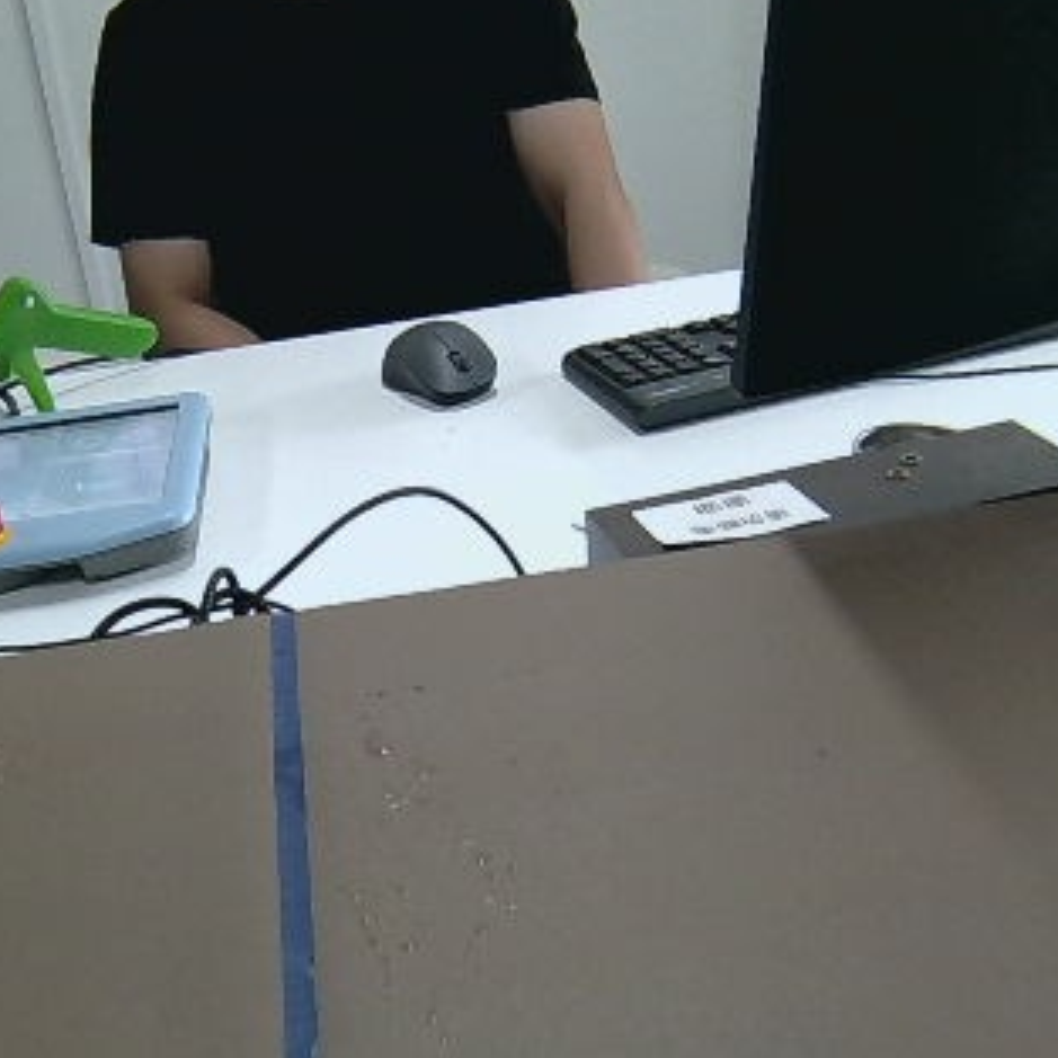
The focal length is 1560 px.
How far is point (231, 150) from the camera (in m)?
1.485
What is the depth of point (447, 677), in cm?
57.9
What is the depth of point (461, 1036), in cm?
41.9
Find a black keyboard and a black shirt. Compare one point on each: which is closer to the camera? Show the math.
Black keyboard: at (667, 376), depth ≈ 104.7 cm
Black shirt: at (312, 133), depth ≈ 147.5 cm
Depths: 104.7 < 147.5
Answer: black keyboard
